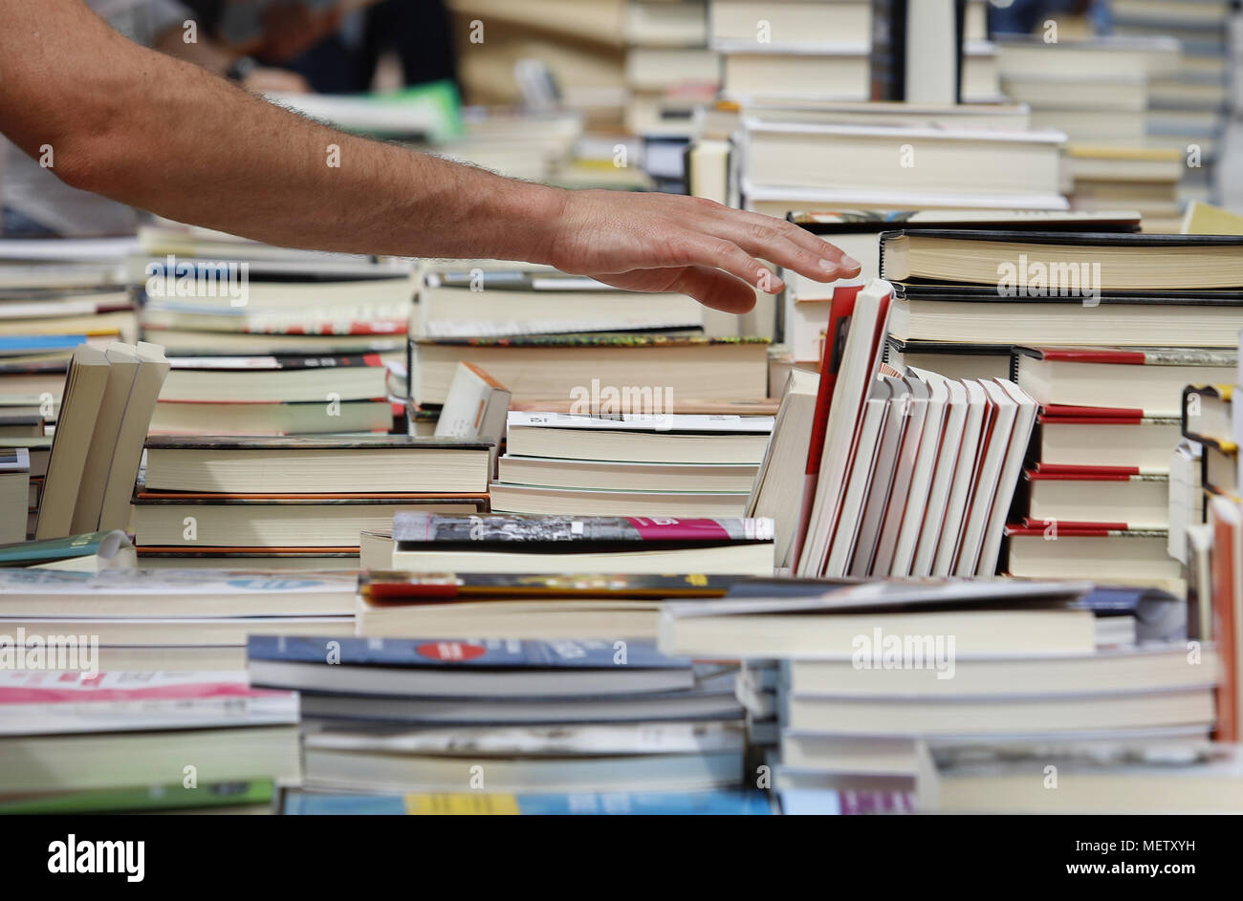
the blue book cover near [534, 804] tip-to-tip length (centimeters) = 22.0
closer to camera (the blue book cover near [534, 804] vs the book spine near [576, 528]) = blue book cover
